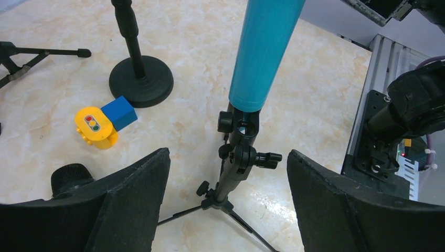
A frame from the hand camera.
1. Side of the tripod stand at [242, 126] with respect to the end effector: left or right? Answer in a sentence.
Aligning the TCP with the tripod stand at [242, 126] requires a shift to the right.
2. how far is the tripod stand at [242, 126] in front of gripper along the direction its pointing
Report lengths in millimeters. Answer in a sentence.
The forward distance from the fingertips along the gripper's pointing direction to the tripod stand at [242, 126] is 36 millimeters.
